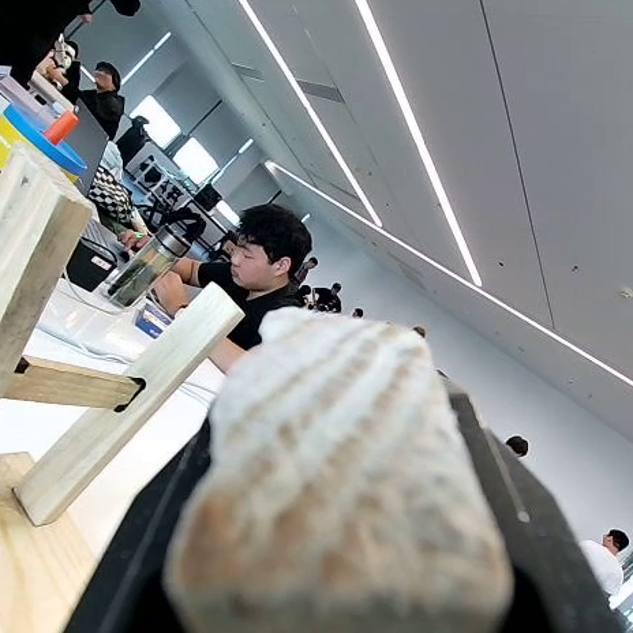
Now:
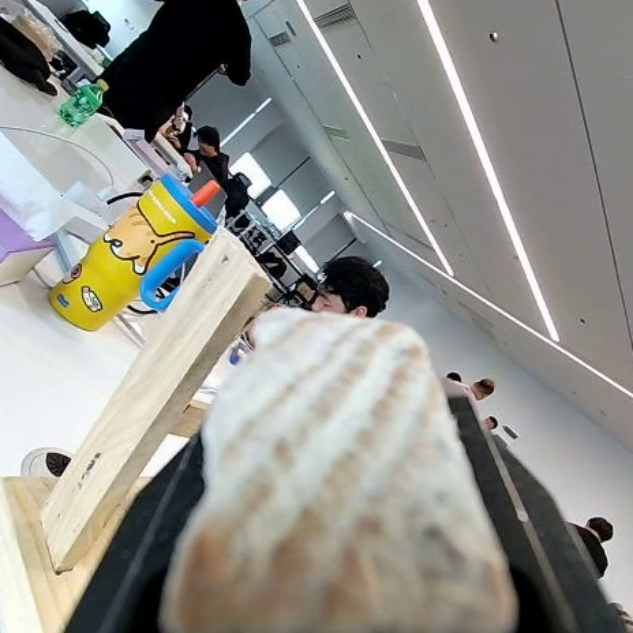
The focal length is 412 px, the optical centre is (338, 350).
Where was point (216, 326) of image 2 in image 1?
[25, 264]
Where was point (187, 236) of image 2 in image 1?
hidden
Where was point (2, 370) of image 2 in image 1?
out of view
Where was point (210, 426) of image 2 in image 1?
on the gripper
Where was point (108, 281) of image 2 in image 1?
out of view
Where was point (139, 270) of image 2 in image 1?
out of view
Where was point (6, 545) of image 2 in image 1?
out of view
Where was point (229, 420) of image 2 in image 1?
on the gripper
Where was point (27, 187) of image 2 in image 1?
out of view
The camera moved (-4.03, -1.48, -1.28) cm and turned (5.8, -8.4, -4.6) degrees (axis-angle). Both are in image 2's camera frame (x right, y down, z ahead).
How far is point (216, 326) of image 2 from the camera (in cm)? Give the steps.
Match in image 1: (25, 264)
Lens distortion: small
Corrected for the turn = (25, 264) rotated by (-5.8, 8.4, 4.6) degrees = (121, 293)
Parallax in x = 121 - 216 = -95 px
Pixels from centre = 121 - 338 = -217 px
Depth = (focal length × move right - pixels from centre × move ahead) / parallax = (412 × (-4.03) - (-217) × (-1.28)) / (-95) = (-1660.36 - 277.76) / (-95) = -1938.12 / (-95) = 20.4 cm
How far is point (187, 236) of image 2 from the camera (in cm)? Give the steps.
Match in image 1: hidden, so can't triangulate
Depth by eye ≈ 48.9 cm
